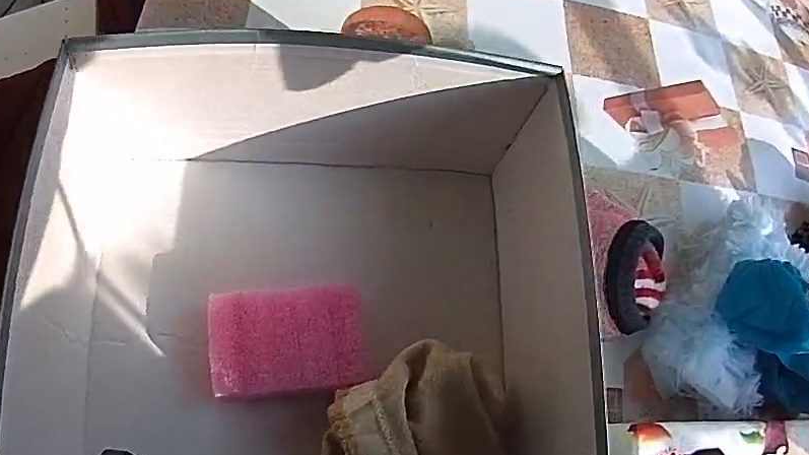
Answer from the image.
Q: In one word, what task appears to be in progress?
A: Sorting
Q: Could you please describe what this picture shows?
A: An open box holding a pink rectangular sponge and a piece of tan fabric stands on a patterned surface, with a white fluffy item, a blue item and other objects beside it.
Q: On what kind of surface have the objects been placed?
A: A checkered, beach-themed tablecloth
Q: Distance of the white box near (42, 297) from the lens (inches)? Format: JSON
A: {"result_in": 8.0}
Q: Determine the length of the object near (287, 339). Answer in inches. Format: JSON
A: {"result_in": 2.6}
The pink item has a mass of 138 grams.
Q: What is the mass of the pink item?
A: 138 grams
